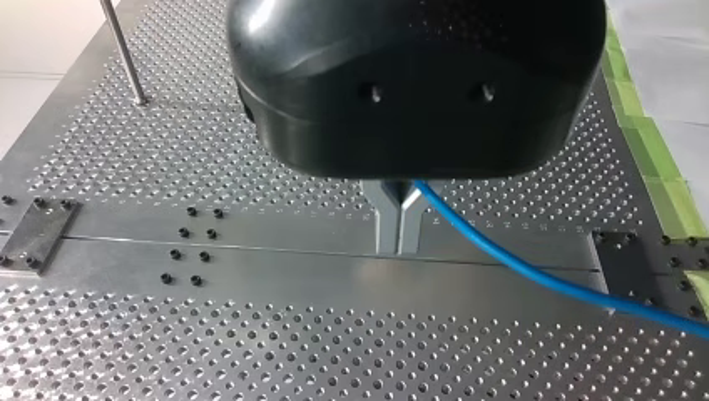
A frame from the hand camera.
> How far away from the viewer does pixel (x=79, y=146) sit? Give it in metres. Answer in a sentence.
Along the camera's viewing axis, pixel (x=79, y=146) is 0.644m out.
> If I drew a straight line from pixel (x=27, y=318) to pixel (x=512, y=214), how long would it be? Give it in metres. Answer in a sentence.
Pixel (x=512, y=214) lies at a distance from pixel (x=27, y=318) of about 0.514m.
> Figure out the depth difference between pixel (x=512, y=214) and the closer pixel (x=27, y=318)
Give it in metres. Answer in a sentence.
The distance from the camera to pixel (x=512, y=214) minus the distance to pixel (x=27, y=318) comes out to 0.101m.
